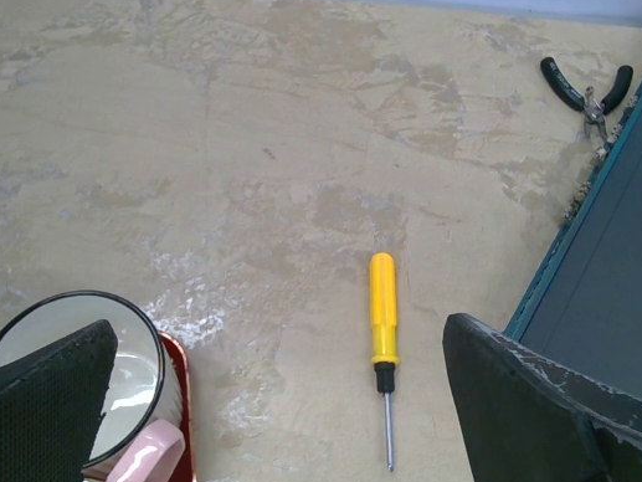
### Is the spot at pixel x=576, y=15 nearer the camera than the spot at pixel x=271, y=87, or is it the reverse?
The spot at pixel x=271, y=87.

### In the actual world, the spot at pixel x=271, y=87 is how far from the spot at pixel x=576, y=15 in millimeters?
333 mm.

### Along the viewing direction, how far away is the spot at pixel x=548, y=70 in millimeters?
488 mm.

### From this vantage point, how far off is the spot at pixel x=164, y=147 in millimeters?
433 mm.

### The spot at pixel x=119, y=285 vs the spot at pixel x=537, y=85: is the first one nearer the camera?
Yes.

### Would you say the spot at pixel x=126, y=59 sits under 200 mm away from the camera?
No.

